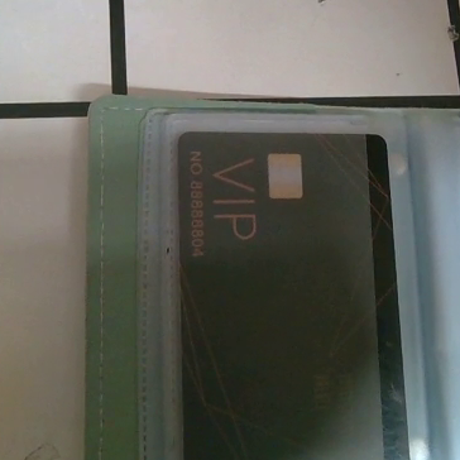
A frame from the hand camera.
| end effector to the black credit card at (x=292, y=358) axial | 1.6 centimeters |
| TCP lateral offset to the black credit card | right by 1.4 centimeters |
